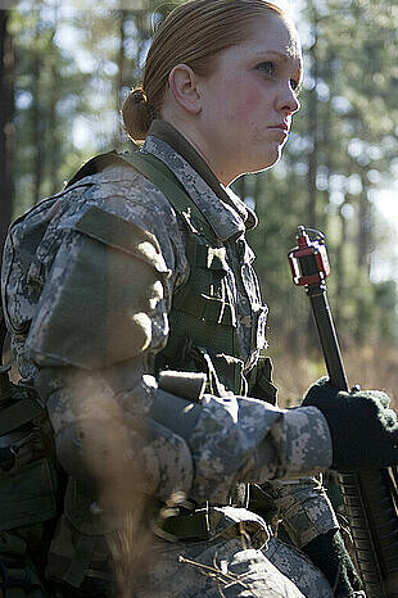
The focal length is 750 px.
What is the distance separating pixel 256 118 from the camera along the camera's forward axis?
7.46ft

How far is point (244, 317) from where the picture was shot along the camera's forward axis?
233 centimetres

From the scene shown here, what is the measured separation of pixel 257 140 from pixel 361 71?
68.8 feet

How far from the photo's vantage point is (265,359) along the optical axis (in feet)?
8.37

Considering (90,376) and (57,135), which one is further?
(57,135)

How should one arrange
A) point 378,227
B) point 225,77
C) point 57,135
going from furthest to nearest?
point 378,227
point 57,135
point 225,77

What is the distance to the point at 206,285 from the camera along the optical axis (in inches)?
80.6

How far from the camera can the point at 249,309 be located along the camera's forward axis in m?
2.34

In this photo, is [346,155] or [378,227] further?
[378,227]

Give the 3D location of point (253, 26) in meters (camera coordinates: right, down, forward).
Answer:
(0.16, -0.81, 2.23)

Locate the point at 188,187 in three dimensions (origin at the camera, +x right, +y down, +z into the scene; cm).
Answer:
(-3, -33, 223)

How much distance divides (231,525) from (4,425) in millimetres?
672

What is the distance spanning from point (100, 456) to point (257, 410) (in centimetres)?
39

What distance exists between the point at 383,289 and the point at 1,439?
28.1 metres

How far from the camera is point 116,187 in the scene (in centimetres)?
192

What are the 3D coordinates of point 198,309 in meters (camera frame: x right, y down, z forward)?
(0.00, 0.03, 2.03)

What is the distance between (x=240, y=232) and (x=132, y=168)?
1.54 ft

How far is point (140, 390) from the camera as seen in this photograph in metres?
1.74

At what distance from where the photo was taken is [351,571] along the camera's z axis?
8.48ft

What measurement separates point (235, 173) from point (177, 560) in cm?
120

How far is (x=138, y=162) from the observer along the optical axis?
80.8 inches

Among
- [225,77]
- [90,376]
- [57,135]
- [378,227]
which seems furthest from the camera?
[378,227]
